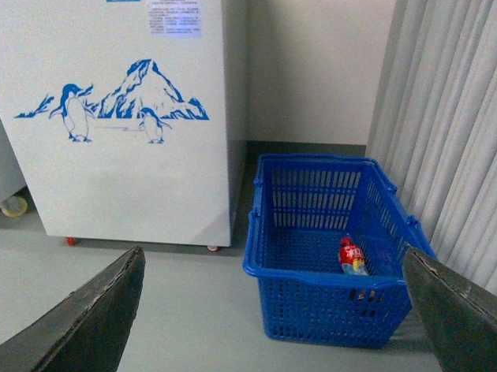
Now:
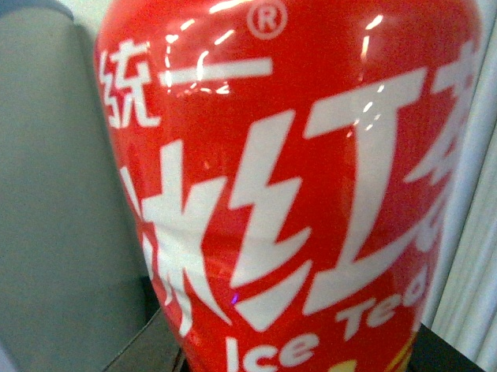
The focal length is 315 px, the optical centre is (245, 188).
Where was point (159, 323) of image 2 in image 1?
on the gripper
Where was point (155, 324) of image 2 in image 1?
on the gripper
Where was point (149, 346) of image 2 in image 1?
on the gripper
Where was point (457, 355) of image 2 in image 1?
on the gripper
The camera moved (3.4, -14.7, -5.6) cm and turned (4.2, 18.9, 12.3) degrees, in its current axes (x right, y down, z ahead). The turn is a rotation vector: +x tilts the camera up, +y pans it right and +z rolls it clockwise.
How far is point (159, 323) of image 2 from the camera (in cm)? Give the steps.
Same point in image 1: it moves with the camera, so can't triangulate
Depth by eye: about 6.9 cm
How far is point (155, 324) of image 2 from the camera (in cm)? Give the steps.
Same point in image 1: it moves with the camera, so can't triangulate
Depth by eye: about 6.9 cm
